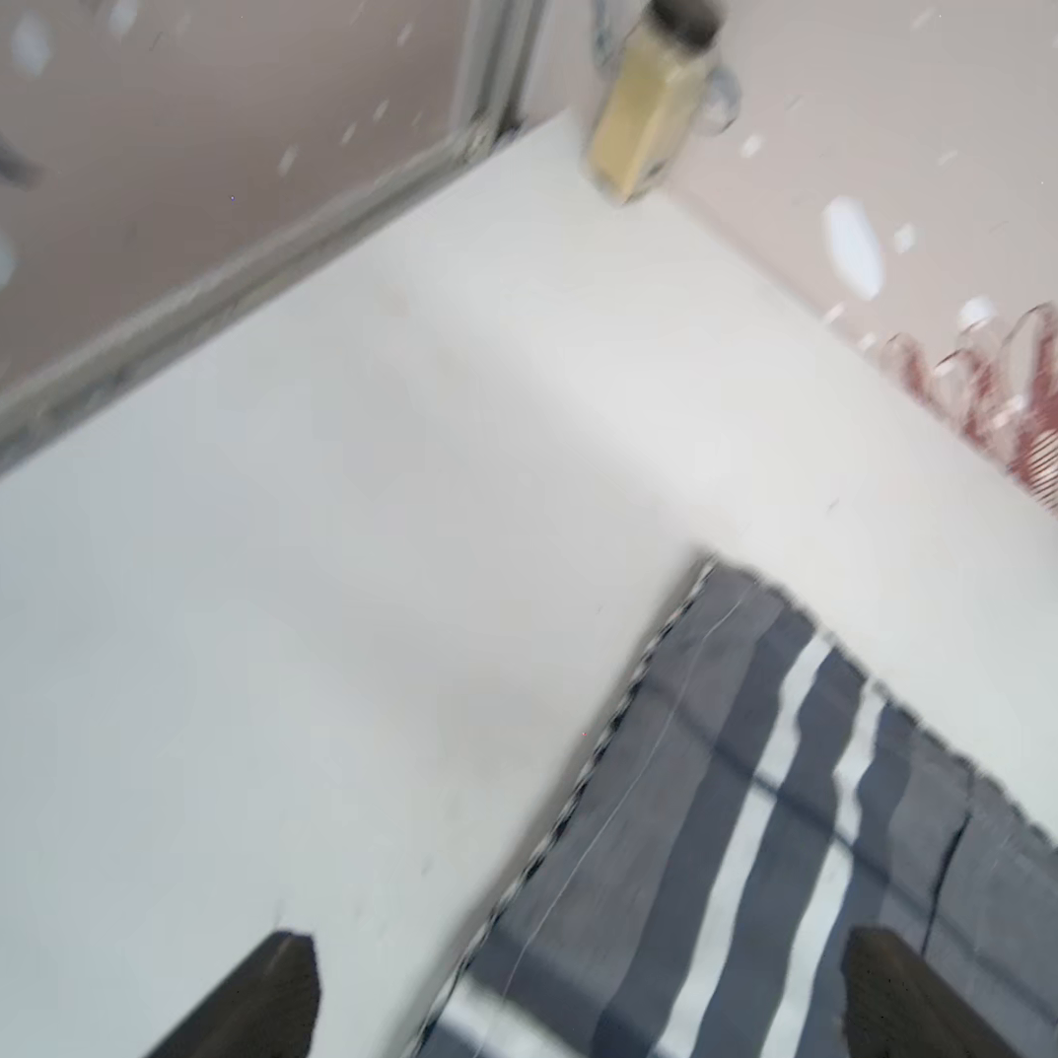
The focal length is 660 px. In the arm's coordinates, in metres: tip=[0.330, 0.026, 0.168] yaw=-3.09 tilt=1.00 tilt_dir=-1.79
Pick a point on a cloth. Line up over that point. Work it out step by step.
Cloth: pixel (828, 924)
Spot straight below the gripper: (409, 954)
Error right in the image ~ 0.176 m
Error up in the image ~ 0.009 m
Image right, in the arm's axes = (cos(yaw), sin(yaw)) = (cos(-3.09), sin(-3.09)) = (-0.999, -0.052)
Image up, in the arm's axes = (-sin(yaw), cos(yaw)) = (0.052, -0.999)
Move = error right * image right + error up * image up = 0.176 * (-0.999, -0.052) + 0.009 * (0.052, -0.999) = (-0.175, -0.018) m
Goal = tip + move = (0.330, 0.026) + (-0.175, -0.018) = (0.155, 0.008) m
Distance to move = sqrt((-0.175)**2 + (-0.018)**2) = 0.176 m
Lined up before the move (within 0.02 m)? 0.176 >= 0.02, so no
